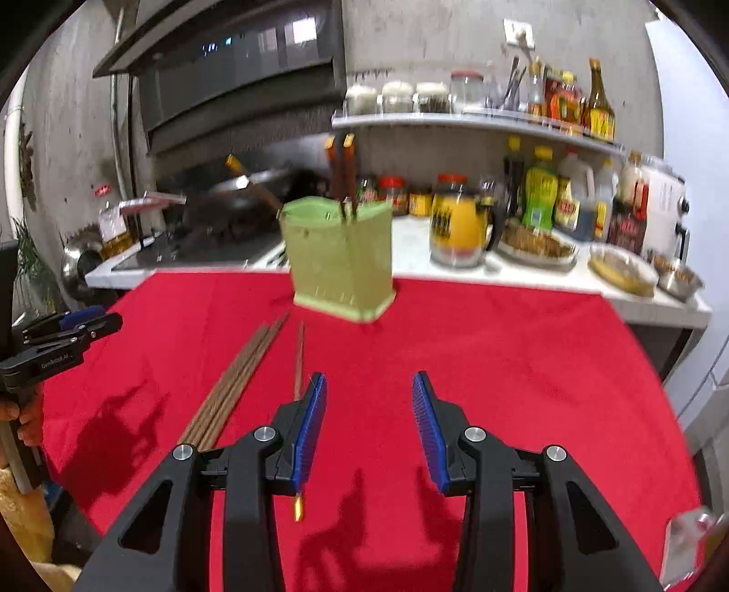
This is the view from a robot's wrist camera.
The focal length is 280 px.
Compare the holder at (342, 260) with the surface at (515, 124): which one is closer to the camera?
the holder at (342, 260)
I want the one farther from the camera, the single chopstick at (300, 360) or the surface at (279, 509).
the single chopstick at (300, 360)
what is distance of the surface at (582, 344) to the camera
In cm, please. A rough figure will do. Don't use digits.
twenty-eight centimetres
